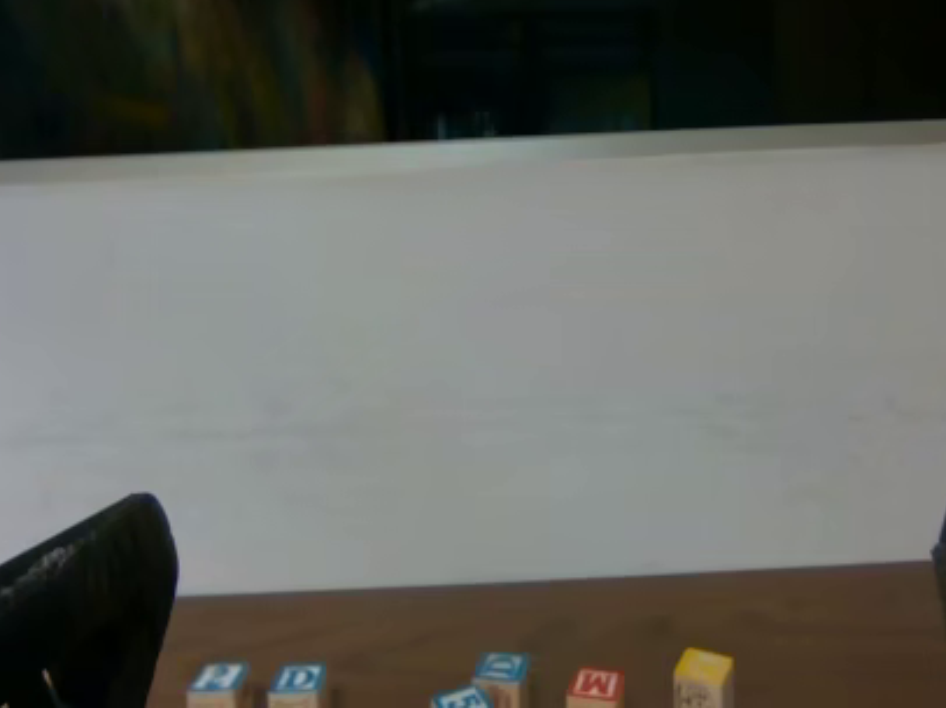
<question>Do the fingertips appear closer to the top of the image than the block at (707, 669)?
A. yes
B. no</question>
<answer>A</answer>
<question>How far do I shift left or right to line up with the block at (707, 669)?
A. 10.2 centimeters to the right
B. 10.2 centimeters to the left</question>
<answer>A</answer>
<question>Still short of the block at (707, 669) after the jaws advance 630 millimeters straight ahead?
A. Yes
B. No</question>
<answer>B</answer>
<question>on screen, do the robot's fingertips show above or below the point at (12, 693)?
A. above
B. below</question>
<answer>A</answer>
